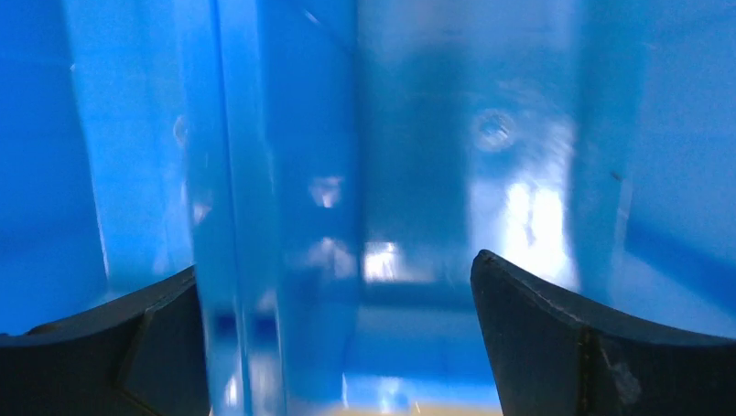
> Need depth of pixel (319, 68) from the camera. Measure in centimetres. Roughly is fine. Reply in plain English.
It's roughly 13 centimeters from the lens.
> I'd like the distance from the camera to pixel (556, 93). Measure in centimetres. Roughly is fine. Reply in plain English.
Approximately 18 centimeters.
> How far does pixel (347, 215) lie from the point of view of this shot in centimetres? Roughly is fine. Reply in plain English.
18 centimeters from the camera.
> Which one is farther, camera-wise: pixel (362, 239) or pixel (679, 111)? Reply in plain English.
Pixel (362, 239) is the farther one.
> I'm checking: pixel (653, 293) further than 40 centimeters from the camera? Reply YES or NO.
NO
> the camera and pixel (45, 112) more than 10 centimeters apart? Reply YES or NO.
YES
